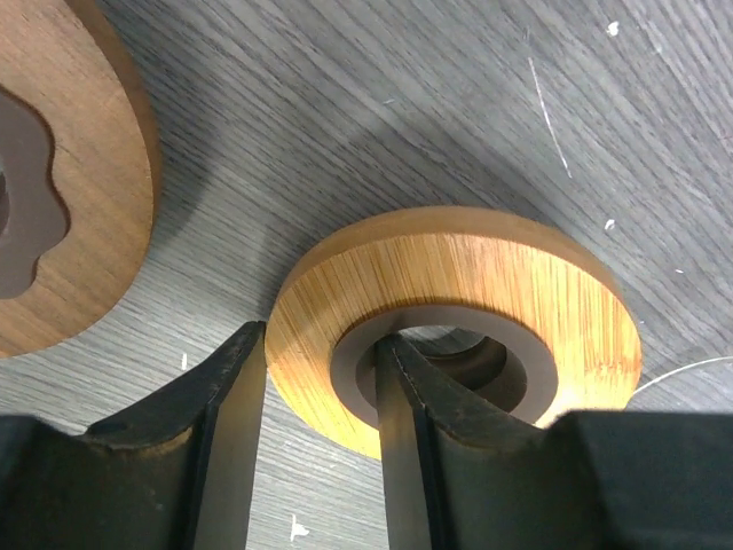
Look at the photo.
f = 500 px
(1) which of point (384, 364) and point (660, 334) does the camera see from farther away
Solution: point (660, 334)
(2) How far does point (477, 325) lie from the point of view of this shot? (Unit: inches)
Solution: 5.0
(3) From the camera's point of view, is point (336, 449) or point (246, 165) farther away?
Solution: point (336, 449)
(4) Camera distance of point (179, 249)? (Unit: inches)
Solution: 5.2
